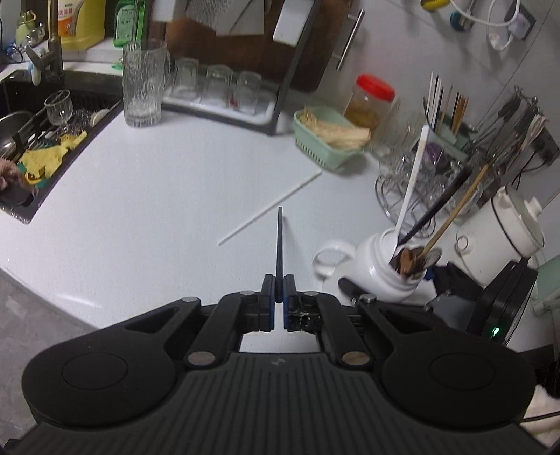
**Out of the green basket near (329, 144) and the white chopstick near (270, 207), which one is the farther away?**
green basket

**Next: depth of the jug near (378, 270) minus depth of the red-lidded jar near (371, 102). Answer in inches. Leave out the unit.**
-9.6

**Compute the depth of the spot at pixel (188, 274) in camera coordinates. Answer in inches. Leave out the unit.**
12.1

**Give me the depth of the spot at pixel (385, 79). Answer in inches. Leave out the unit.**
20.6

